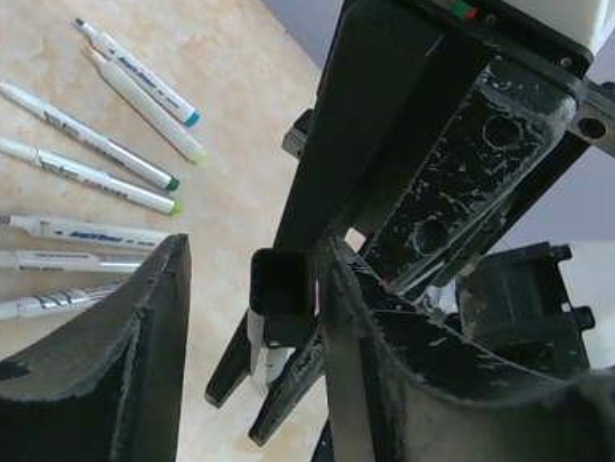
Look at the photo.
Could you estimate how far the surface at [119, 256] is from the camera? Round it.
Close to 36 cm.
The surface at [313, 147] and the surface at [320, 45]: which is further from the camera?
The surface at [320, 45], I'd say.
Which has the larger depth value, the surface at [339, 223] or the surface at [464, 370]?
That would be the surface at [339, 223].
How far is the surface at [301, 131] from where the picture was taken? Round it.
I'd estimate 22 cm.
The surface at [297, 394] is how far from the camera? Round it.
Roughly 18 cm.
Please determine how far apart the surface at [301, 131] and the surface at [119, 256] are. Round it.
Close to 18 cm.
